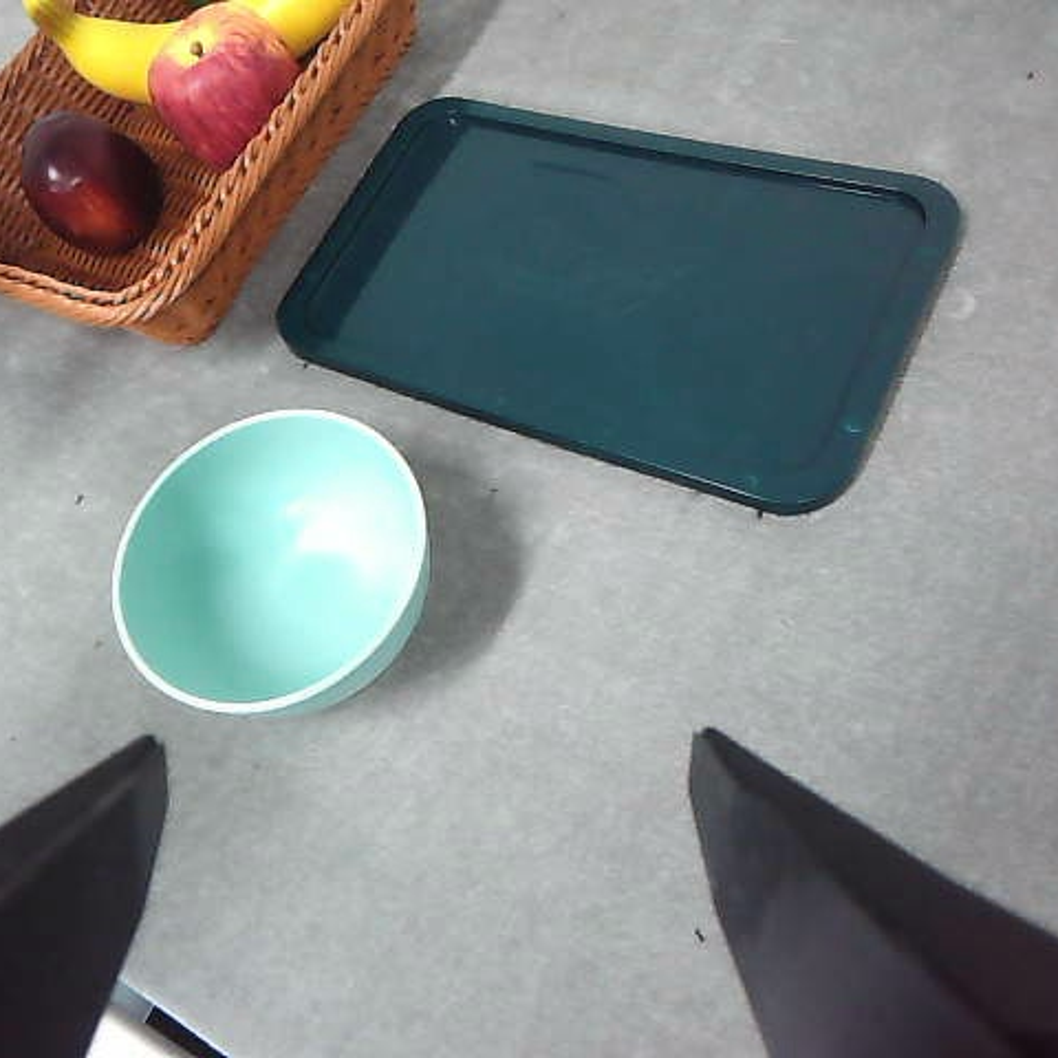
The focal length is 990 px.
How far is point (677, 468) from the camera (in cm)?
38.3
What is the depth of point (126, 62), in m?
0.506
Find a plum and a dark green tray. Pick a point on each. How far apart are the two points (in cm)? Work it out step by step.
Plum: at (91, 181), depth ≈ 48.4 cm
Dark green tray: at (620, 289), depth ≈ 43.3 cm
Difference across the image ≈ 25.5 cm
Depth difference = 48.4 − 43.3 = 5.1 cm
Total distance = √(difference across the image² + depth difference²) = √(25.5² + 5.1²) = 26.0 cm
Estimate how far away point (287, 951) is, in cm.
34.7
